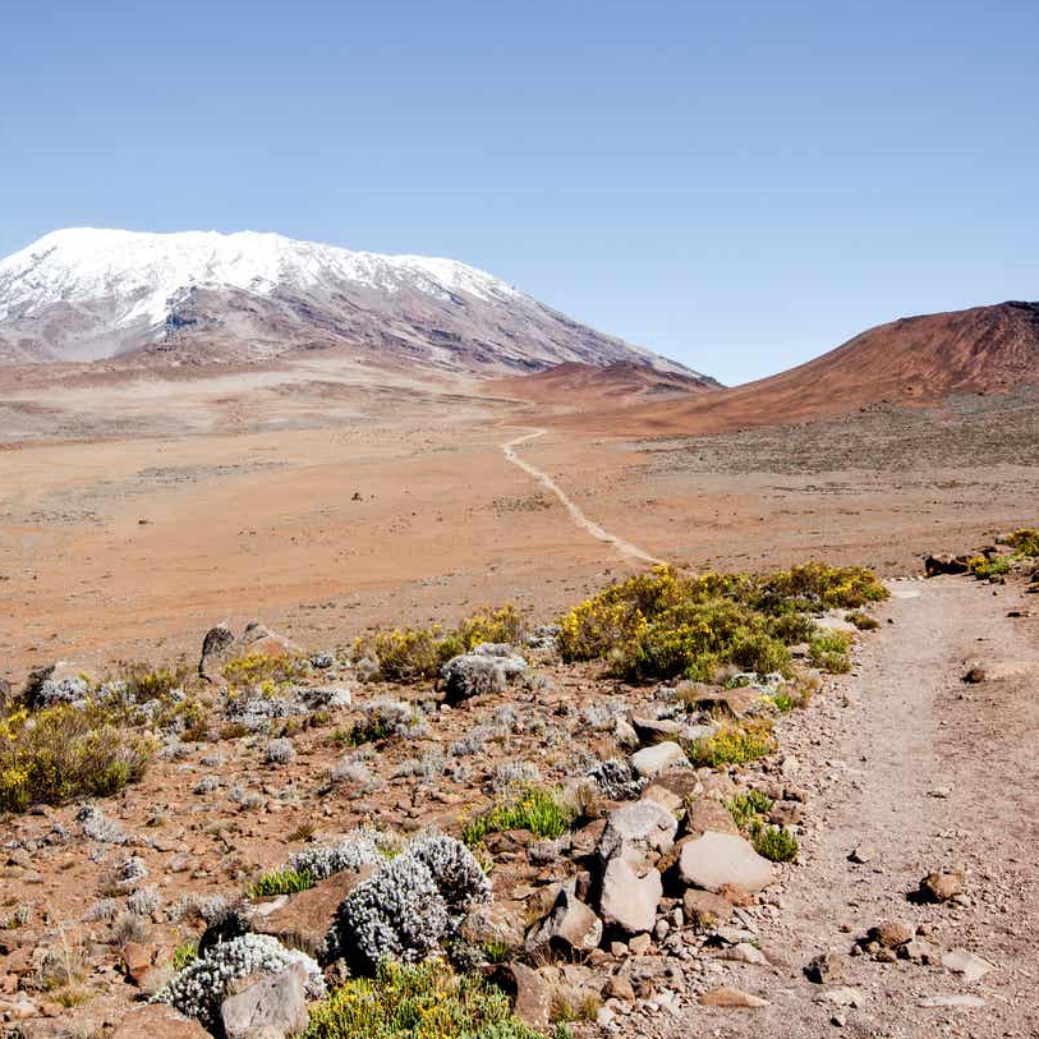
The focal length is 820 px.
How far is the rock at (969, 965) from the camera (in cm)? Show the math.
Opposite edges: (943, 953), (984, 977)
Physical size: about 25.6 cm
Size in the image = sqrt((984 - 943)^2 + (977 - 953)^2) = 48 px
Depth = focal length * physical size / size in the image = 820 * 25.6 / 48 = 437.3 cm
